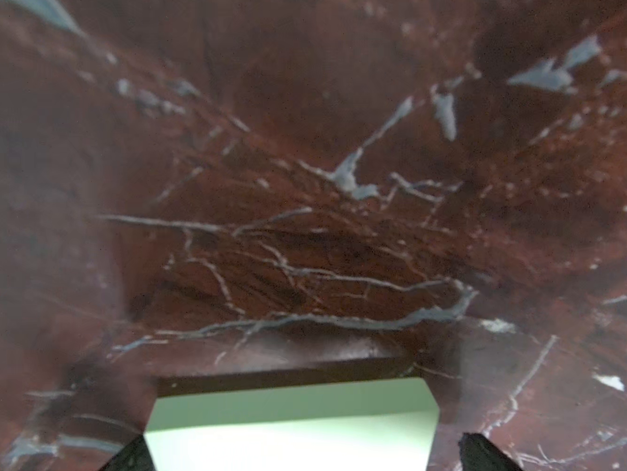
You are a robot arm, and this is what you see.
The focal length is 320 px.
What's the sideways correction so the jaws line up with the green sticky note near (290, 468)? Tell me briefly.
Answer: Something like 0.5 cm left.
